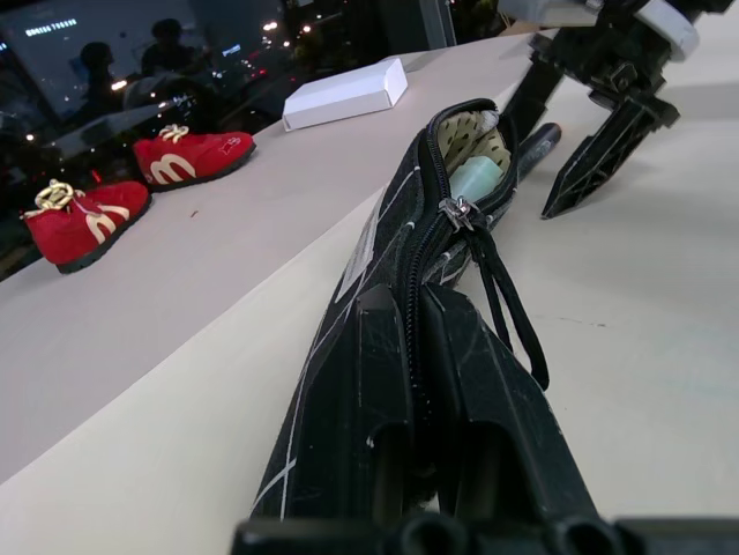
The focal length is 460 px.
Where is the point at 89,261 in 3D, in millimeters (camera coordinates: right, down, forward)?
(-295, -19, 481)

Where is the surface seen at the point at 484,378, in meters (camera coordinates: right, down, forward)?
(0.017, 0.014, 0.066)

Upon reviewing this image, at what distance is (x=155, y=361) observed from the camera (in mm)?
293

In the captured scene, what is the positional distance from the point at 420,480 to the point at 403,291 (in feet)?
0.120

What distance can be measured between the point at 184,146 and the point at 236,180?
0.318 feet

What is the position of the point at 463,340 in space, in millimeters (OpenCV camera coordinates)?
(15, 9, 71)

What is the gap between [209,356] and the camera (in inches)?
10.88

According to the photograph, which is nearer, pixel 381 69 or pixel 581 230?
pixel 581 230

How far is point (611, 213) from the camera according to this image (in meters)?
0.257

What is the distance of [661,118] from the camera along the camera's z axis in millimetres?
238

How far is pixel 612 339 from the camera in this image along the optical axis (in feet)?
0.627

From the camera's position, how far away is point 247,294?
1.052 feet

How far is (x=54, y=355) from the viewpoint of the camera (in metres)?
0.344

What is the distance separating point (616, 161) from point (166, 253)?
0.382m

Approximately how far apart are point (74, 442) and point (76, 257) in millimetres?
286

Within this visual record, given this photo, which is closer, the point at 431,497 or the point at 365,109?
the point at 431,497

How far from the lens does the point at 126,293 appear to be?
39.5 centimetres

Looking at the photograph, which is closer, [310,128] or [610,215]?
[610,215]

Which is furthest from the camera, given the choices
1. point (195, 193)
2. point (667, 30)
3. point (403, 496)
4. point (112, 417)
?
point (195, 193)

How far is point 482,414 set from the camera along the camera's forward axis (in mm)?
62

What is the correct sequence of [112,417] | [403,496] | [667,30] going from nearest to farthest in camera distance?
[403,496]
[667,30]
[112,417]

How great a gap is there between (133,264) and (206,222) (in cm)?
8.1
